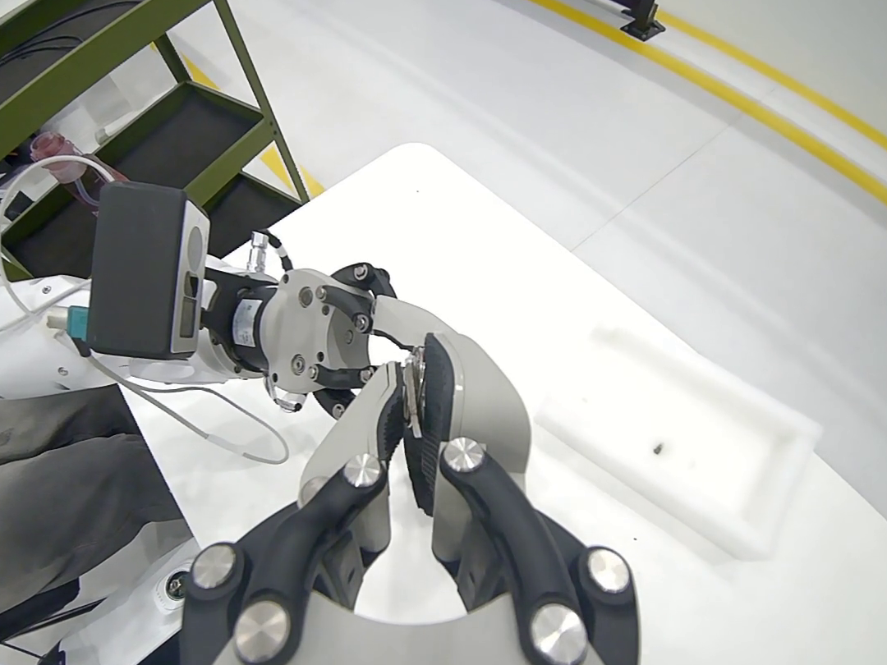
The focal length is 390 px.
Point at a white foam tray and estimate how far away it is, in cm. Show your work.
Pixel: (704, 453)
Edge pixels: (575, 370), (789, 498)
Size in the image = √((789 - 575)² + (498 - 370)²) = 249 px
Physical size ≈ 25.0 cm
Distance from the camera = focal length · physical size / size in the image = 390 · 25.0 / 249 = 39.2 cm
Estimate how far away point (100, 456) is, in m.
0.588
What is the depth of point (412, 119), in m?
1.627
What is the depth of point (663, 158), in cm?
142.3
